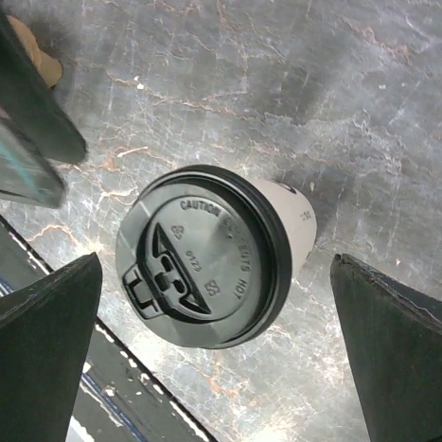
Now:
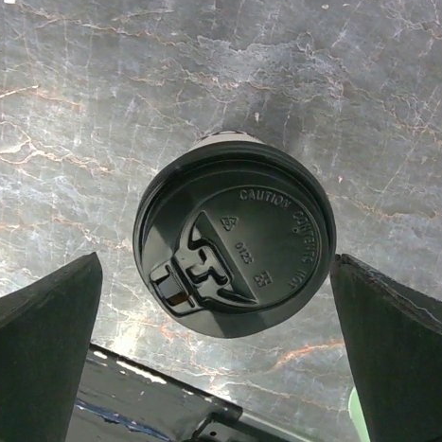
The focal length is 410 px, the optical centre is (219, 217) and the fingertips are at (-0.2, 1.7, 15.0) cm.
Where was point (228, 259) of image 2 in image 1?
[184, 268]
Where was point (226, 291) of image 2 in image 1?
[186, 300]
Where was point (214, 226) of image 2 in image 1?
[167, 235]
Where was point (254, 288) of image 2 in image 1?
[206, 297]
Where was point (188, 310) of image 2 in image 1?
[154, 315]
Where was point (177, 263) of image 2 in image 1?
[145, 270]
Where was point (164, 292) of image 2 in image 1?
[138, 297]
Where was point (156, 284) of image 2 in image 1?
[129, 287]
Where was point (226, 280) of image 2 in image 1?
[185, 289]
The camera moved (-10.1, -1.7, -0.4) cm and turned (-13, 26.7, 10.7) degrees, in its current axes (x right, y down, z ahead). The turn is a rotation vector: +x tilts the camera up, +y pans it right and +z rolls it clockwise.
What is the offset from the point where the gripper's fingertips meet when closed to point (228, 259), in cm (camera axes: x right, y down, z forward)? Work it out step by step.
Same point in image 1: (184, 268)
Lens distortion: small
Without the rotation = (184, 268) rotated by (13, -26.7, -10.7) degrees = (-29, 201)
Disparity in x = -29 - 228 = -257 px
Pixels from centre = -29 - 219 = -248 px
Depth = (focal length · move right - pixels from centre · move ahead) / disparity = (410 · (-10.1) - (-248) · (-0.4)) / (-257) = (-4141 - 99.2) / (-257) = -4240.2 / (-257) = 16.5 cm
Right of the camera = (x - centre x) · depth / focal length = (228 - 219) · 16.5 / 410 = 0.4 cm
Down from the camera = (y - centre y) · depth / focal length = (259 - 217) · 16.5 / 410 = 1.7 cm
From the fingertips = (right, down, depth) - fingertips = (0.4, 1.7, 16.5) - (-0.2, 1.7, 15.0) = (0.6, 0.0, 1.5) cm
Between the fingers? maybe
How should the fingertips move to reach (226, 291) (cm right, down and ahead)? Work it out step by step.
Same point in image 1: (186, 300)
Lens distortion: small
Without the rotation = (186, 300) rotated by (13, -26.7, -10.7) degrees = (-16, 235)
Disparity in x = -16 - 226 = -242 px
Pixels from centre = -16 - 219 = -235 px
Depth = (focal length · move right - pixels from centre · move ahead) / disparity = (410 · (-10.1) - (-235) · (-0.4)) / (-242) = (-4141 - 94) / (-242) = -4235 / (-242) = 17.5 cm
Right of the camera = (x - centre x) · depth / focal length = (226 - 219) · 17.5 / 410 = 0.3 cm
Down from the camera = (y - centre y) · depth / focal length = (291 - 217) · 17.5 / 410 = 3.2 cm
From the fingertips = (right, down, depth) - fingertips = (0.3, 3.2, 17.5) - (-0.2, 1.7, 15.0) = (0.5, 1.5, 2.5) cm
Between the fingers? no
